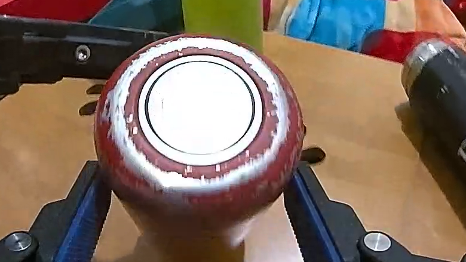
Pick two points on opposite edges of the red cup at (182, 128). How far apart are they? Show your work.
Real size ≈ 5.7 cm
Edge pixels: (114, 74), (273, 200)
Size in pixels = √((273 - 114)² + (200 - 74)²) = 203 px
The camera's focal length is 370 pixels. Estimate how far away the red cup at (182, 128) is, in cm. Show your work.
Distance = focal length · real size / size in pixels = 370 · 5.7 / 203 = 10.4 cm
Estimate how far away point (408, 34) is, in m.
0.470
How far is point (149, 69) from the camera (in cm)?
10.7
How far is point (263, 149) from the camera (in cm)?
9.2
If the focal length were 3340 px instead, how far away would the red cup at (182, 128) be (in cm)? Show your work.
Distance = focal length · real size / size in pixels = 3340 · 5.7 / 203 = 93.8 cm
